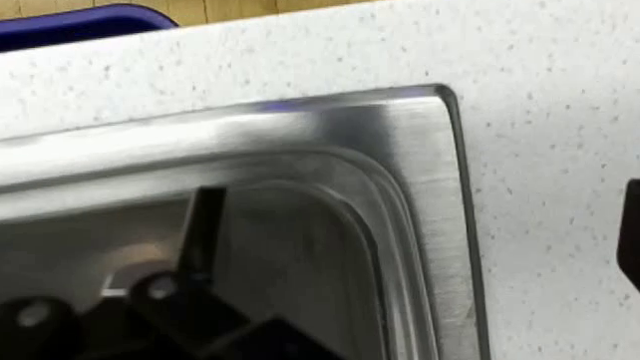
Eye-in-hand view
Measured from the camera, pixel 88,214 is 35.0 cm away.
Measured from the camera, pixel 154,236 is 36.6 cm away.
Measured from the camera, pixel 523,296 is 38.4 cm away.
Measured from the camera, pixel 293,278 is 38.1 cm away.
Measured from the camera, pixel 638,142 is 37.1 cm away.
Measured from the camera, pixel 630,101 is 36.6 cm away.
